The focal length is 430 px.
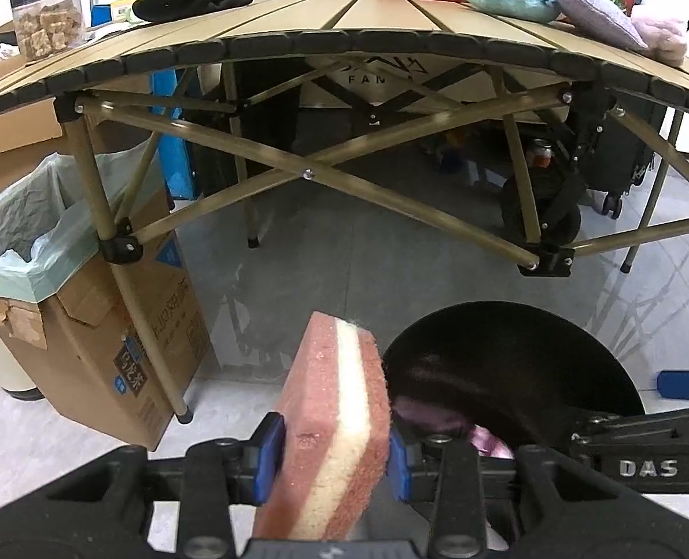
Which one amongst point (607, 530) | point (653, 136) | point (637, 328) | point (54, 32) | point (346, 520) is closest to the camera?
point (607, 530)

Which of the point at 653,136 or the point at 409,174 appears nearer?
the point at 653,136

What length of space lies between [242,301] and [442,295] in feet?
1.20

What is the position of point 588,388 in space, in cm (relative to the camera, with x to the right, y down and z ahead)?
(21.4, 9.1, 32.7)

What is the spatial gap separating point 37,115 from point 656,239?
0.99 metres

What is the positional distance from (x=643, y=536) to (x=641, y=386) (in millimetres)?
728

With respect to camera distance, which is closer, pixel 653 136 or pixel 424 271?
pixel 653 136

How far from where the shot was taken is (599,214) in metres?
1.02

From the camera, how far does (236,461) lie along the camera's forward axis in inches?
3.76

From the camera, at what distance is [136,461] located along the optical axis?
3.21 inches

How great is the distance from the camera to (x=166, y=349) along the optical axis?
21.70 inches

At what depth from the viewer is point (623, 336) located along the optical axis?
2.247ft

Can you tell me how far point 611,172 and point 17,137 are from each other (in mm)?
1351

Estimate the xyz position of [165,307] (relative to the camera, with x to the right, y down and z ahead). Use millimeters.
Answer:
(-237, 35, 539)

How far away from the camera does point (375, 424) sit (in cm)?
11.7

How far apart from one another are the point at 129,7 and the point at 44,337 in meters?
0.53

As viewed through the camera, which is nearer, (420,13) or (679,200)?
(420,13)

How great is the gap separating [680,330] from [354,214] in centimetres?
77.1

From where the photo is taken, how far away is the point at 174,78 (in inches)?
32.34

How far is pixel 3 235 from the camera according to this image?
436 millimetres

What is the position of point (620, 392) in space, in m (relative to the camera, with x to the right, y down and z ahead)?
(0.225, 0.086, 0.290)

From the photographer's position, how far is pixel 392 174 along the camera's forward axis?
3.706 feet

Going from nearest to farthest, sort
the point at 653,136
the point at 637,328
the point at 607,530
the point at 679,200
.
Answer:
the point at 607,530
the point at 653,136
the point at 637,328
the point at 679,200
